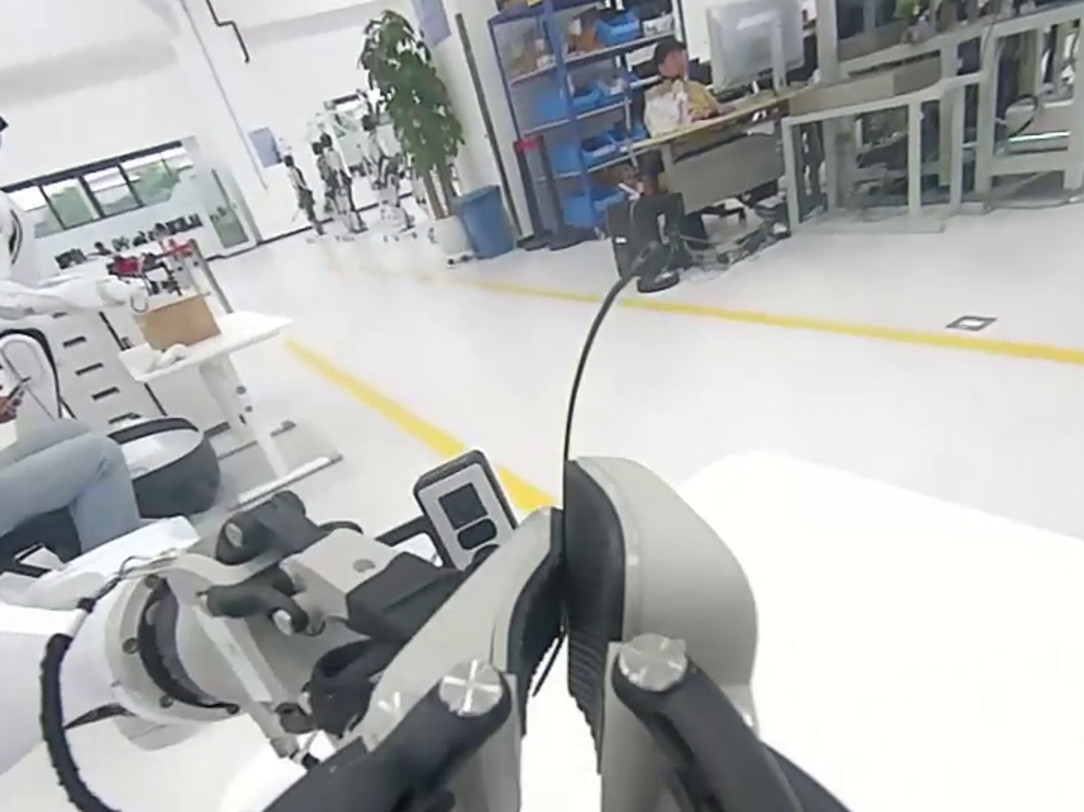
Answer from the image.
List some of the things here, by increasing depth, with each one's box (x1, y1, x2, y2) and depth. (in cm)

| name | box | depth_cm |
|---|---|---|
| cardboard box | [137, 295, 221, 349] | 263.5 |
| green potted plant | [359, 11, 463, 220] | 492.5 |
| blue trash bin | [456, 185, 514, 259] | 517.5 |

